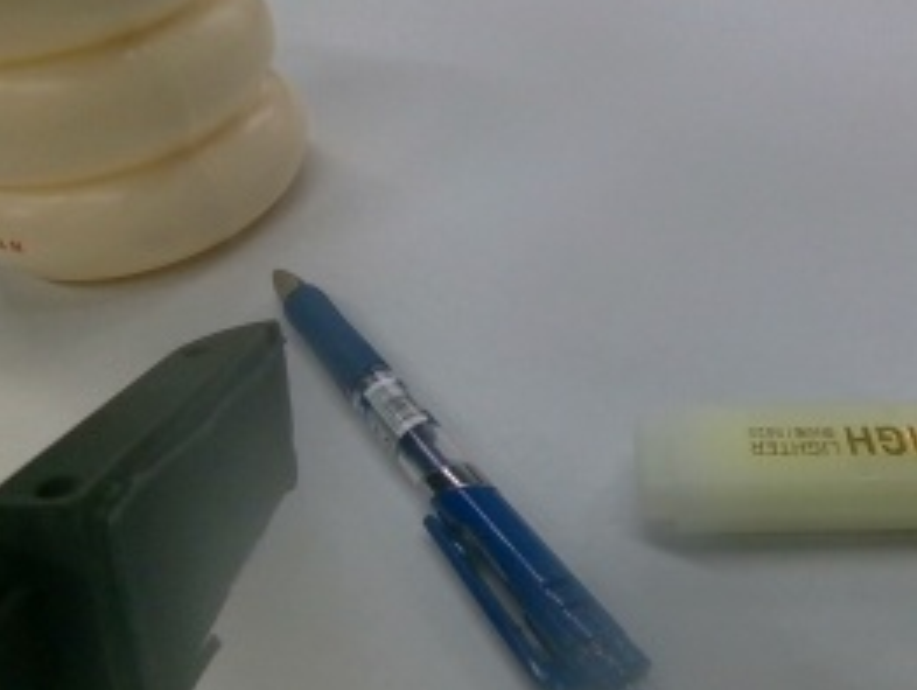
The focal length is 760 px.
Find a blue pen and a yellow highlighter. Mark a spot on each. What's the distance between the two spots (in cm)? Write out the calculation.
Blue pen: pixel (439, 495), depth ≈ 14.4 cm
Yellow highlighter: pixel (824, 467), depth ≈ 13.6 cm
Gap in the image plane ≈ 7.0 cm
Depth gap = 14.4 − 13.6 = 0.8 cm
Total distance = √(gap in the image plane² + depth gap²) = √(7.0² + 0.8²) = 7.0 cm
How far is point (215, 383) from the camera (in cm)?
7.5
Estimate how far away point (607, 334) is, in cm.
18.5
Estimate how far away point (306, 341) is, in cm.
18.3
